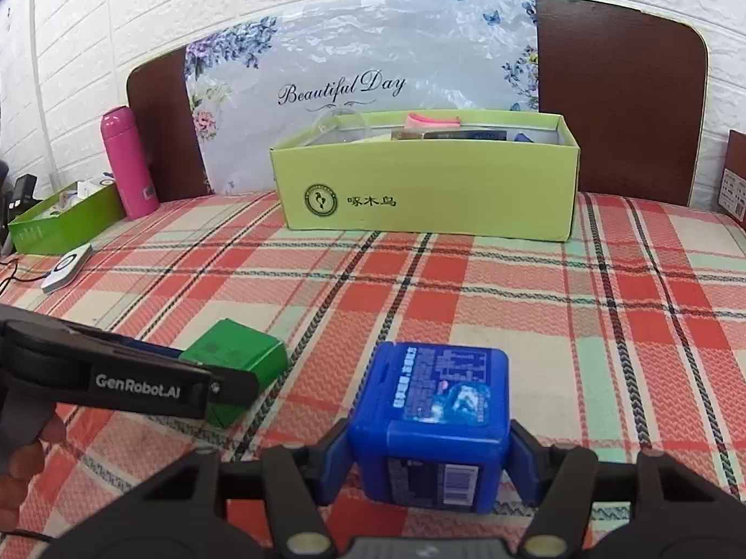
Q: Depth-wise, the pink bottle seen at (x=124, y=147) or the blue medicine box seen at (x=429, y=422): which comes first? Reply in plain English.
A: The blue medicine box.
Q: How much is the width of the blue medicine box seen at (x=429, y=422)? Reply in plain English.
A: About 4.9 cm.
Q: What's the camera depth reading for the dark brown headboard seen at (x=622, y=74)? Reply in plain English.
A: Roughly 35.0 cm.
